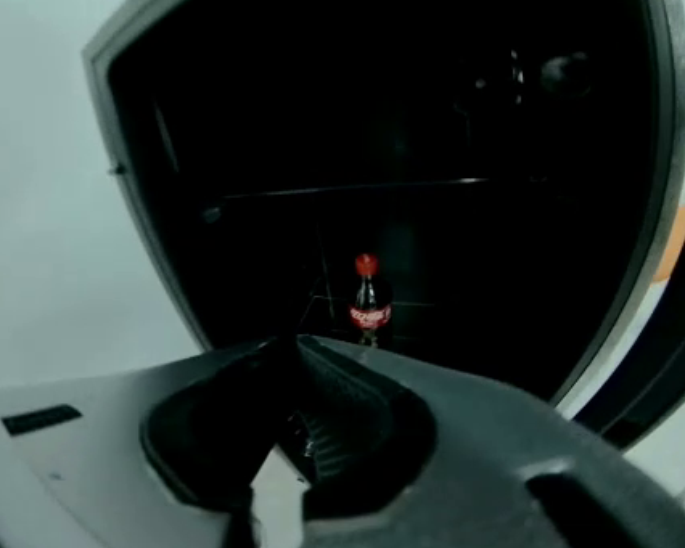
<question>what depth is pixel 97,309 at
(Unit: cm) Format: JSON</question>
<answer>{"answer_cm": 32.8}</answer>
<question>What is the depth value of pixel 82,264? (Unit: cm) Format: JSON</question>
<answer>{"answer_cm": 29.4}</answer>
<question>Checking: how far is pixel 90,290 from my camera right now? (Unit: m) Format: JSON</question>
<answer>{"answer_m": 0.313}</answer>
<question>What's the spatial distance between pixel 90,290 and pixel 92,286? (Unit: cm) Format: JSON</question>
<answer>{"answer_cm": 0.7}</answer>
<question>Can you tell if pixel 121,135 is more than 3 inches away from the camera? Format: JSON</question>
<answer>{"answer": true}</answer>
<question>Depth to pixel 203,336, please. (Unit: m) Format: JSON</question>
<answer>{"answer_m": 0.240}</answer>
